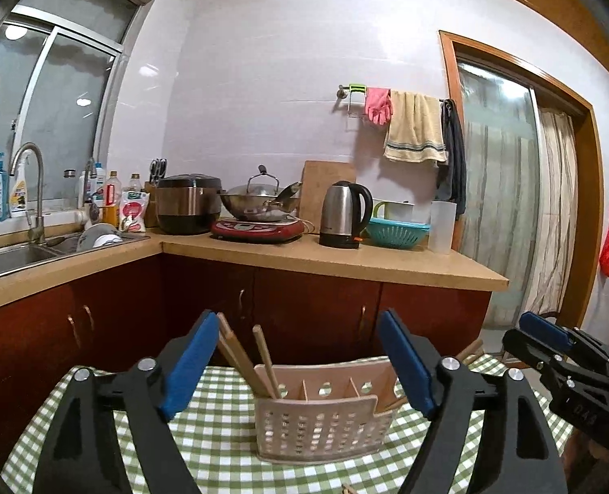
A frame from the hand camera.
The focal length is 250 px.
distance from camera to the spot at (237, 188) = 883 mm
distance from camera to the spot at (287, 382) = 280 mm
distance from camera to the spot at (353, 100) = 1076 mm
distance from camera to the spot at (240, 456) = 250 mm
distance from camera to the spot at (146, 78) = 1016 mm
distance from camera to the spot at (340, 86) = 1030 mm
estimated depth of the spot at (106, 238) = 648 mm
